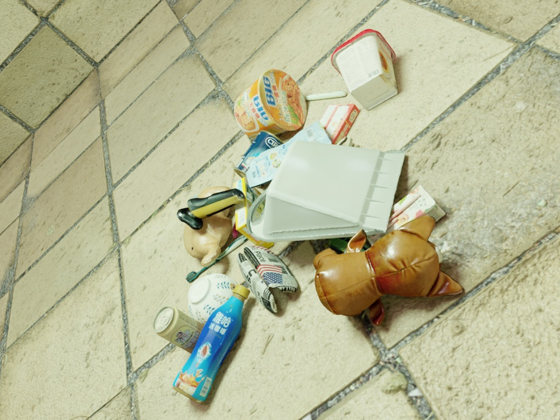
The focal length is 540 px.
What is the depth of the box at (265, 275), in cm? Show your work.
Edge pixels: (245, 247), (275, 313)
True size across the line of sight ~ 13.5 cm
Size in pixels = sqrt((275 - 245)**2 + (313 - 247)**2) = 72 px
Distance from the camera = focal length * true size / size in pixels = 540 * 13.5 / 72 = 101.2 cm
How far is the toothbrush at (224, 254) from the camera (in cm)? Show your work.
Edge pixels: (186, 280), (244, 236)
True size across the line of sight ~ 15.7 cm
Size in pixels = sqrt((244 - 186)**2 + (280 - 236)**2) = 73 px
Distance from the camera = focal length * true size / size in pixels = 540 * 15.7 / 73 = 116.1 cm
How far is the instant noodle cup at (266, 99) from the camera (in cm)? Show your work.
Edge pixels: (233, 105), (307, 105)
True size across the line of sight ~ 17.2 cm
Size in pixels = 307 - 233 = 74 px
Distance from the camera = focal length * true size / size in pixels = 540 * 17.2 / 74 = 125.5 cm
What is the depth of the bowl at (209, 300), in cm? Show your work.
Edge pixels: (228, 276), (190, 316)
True size across the line of sight ~ 10.9 cm
Size in pixels = sqrt((228 - 190)**2 + (316 - 276)**2) = 55 px
Distance from the camera = focal length * true size / size in pixels = 540 * 10.9 / 55 = 107.0 cm
